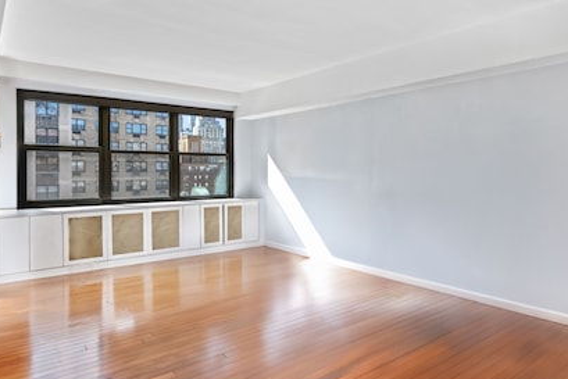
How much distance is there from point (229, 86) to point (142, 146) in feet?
5.39

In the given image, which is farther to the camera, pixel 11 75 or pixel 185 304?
pixel 11 75

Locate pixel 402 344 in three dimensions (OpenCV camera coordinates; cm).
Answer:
(95, 123, 327)

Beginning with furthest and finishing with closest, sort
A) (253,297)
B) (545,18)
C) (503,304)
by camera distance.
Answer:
(253,297) → (503,304) → (545,18)

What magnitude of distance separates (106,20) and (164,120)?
3.33 metres

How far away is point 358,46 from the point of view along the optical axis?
4.30 m

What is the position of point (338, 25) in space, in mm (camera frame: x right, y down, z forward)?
(499, -1475, 3697)

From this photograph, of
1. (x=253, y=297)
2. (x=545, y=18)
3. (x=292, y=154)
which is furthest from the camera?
(x=292, y=154)

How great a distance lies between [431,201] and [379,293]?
1185mm

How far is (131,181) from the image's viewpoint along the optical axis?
6.89 metres

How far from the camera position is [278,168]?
7.18 metres

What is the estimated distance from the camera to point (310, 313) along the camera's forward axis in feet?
13.5

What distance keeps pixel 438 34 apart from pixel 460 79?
0.52 meters

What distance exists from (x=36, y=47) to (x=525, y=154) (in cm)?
511

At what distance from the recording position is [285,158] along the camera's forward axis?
6.99 meters

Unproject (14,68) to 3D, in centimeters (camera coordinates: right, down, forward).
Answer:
(-314, -145, 551)

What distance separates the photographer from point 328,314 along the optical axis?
13.2 feet

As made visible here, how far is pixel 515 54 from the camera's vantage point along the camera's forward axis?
3.23m

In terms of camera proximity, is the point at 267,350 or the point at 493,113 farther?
the point at 493,113

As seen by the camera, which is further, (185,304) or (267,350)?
(185,304)

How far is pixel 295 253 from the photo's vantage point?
6.84 m

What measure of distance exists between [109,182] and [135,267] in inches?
53.3

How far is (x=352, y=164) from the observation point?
5.68 m
